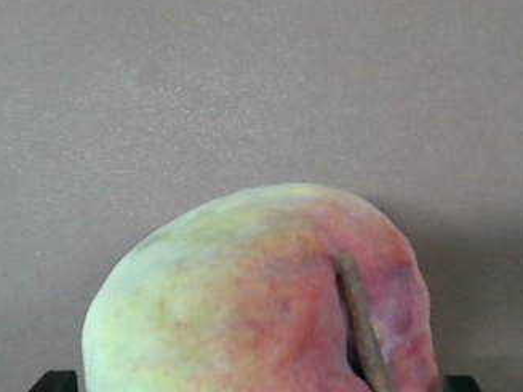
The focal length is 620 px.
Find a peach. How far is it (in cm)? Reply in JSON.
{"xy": [264, 372], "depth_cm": 10.6}
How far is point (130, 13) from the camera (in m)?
0.188
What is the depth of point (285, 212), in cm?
13.0
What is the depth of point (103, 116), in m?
0.188
